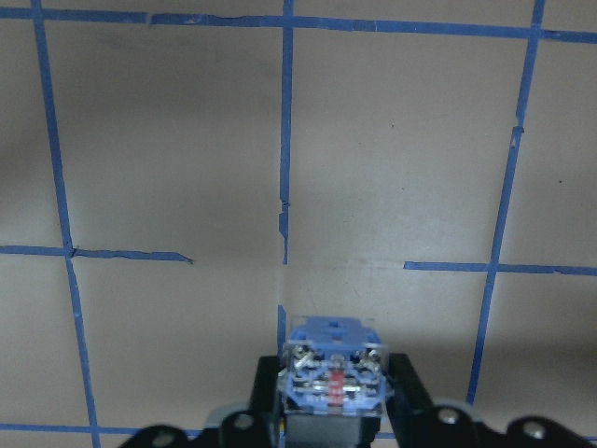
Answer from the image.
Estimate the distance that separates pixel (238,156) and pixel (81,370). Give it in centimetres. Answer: 33.1 centimetres
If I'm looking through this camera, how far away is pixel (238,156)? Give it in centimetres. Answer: 45.1 centimetres
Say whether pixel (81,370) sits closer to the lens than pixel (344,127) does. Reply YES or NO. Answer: NO
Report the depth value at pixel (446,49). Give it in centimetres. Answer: 42.2 centimetres
